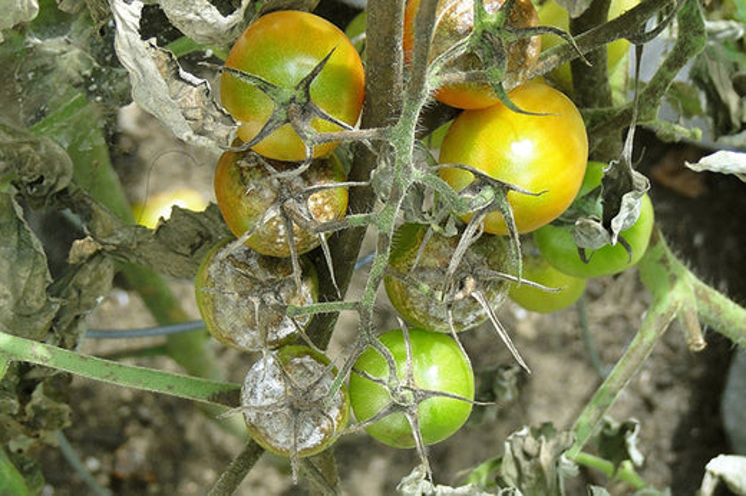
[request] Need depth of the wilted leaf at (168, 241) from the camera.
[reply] 426 mm
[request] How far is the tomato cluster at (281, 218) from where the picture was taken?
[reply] 329 mm
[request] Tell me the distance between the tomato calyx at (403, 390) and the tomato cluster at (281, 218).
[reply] 53 mm
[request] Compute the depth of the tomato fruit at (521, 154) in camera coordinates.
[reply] 354 mm
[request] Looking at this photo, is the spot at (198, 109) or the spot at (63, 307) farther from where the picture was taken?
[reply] The spot at (63, 307)
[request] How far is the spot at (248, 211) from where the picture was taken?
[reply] 354 mm
